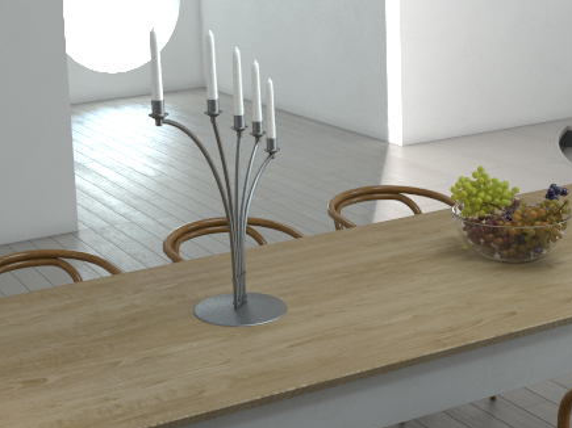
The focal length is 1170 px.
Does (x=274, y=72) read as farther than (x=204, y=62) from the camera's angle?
No

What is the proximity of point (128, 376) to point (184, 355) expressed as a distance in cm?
18

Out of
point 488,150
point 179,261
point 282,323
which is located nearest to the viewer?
point 282,323

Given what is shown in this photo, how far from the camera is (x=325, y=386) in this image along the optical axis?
114 inches

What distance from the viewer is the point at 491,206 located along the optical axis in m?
3.70

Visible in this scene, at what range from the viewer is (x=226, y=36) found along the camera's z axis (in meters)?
11.0

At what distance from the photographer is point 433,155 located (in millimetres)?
8480

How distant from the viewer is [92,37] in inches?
620

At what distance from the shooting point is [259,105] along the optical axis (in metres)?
3.37

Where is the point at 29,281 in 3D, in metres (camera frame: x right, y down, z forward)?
(-1.33, 0.35, 6.07)

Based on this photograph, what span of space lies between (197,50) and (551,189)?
26.5 ft

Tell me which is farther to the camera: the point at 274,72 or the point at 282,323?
the point at 274,72

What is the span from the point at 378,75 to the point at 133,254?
316 centimetres

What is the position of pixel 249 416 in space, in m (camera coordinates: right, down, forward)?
(-0.09, 0.48, 2.86)

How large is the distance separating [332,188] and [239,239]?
4390mm

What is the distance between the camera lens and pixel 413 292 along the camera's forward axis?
137 inches

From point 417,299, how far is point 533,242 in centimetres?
41

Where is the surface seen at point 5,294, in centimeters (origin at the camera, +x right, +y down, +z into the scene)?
(-141, 41, 588)

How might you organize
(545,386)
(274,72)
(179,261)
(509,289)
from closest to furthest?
(509,289) < (179,261) < (545,386) < (274,72)

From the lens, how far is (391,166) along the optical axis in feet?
27.0

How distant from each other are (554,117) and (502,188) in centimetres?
599

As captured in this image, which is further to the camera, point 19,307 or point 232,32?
point 232,32

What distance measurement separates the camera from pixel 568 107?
376 inches
